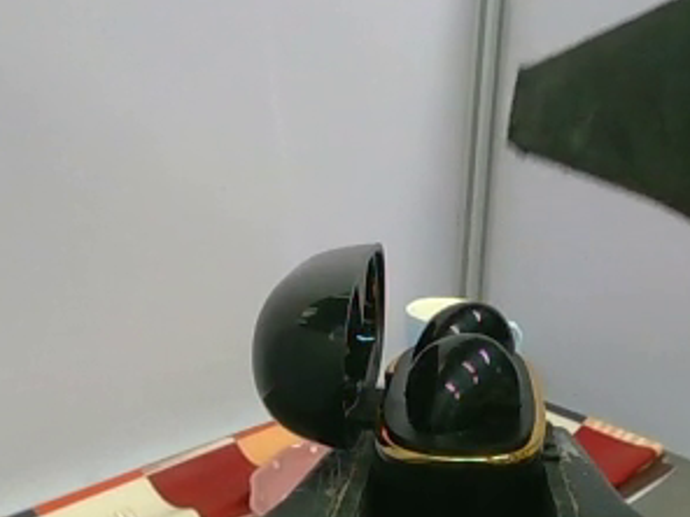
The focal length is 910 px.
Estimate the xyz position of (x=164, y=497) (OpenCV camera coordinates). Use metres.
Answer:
(-0.146, 0.196, 0.751)

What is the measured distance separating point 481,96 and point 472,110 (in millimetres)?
19

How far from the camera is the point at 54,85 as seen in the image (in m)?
0.721

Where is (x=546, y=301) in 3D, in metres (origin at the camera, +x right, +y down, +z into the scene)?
(0.229, 0.049, 1.016)

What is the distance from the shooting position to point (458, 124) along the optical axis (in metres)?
1.032

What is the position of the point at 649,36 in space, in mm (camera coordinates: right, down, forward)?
(48, -35, 143)

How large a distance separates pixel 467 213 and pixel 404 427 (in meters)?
0.957

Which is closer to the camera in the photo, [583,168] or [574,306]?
[583,168]

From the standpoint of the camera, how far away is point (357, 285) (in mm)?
124

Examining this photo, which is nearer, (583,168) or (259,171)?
(583,168)

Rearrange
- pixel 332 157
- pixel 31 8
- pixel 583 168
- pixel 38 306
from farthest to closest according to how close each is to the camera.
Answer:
pixel 332 157 → pixel 38 306 → pixel 31 8 → pixel 583 168

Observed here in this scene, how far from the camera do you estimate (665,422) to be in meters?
0.912

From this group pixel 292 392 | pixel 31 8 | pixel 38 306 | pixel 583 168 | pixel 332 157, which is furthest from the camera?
pixel 332 157

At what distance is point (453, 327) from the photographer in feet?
0.449

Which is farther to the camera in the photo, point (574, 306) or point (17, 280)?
point (574, 306)

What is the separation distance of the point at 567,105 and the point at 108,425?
728mm

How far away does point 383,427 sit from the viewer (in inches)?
4.83

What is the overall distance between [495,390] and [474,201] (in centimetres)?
94.7

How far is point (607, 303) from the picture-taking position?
0.953m

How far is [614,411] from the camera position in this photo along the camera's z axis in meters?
0.962

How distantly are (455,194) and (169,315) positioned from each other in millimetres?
384

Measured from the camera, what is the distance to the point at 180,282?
0.830 metres

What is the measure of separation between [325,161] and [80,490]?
1.246 feet
